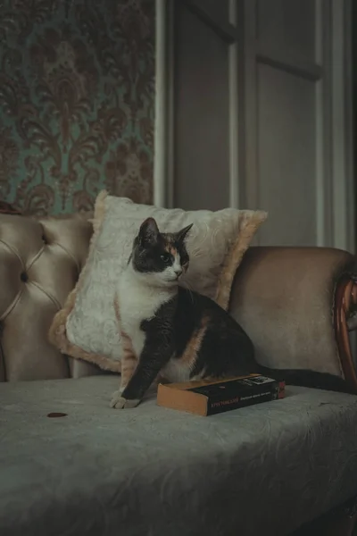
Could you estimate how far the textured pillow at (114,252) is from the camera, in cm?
Approximately 174.5 cm.
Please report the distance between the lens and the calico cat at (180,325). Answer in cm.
Approximately 155.0 cm.
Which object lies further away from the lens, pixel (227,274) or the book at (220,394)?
Pixel (227,274).
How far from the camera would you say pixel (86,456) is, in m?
Approximately 1.178 m.
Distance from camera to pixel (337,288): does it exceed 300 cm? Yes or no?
No.
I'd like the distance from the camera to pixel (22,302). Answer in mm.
Approximately 1774 mm.
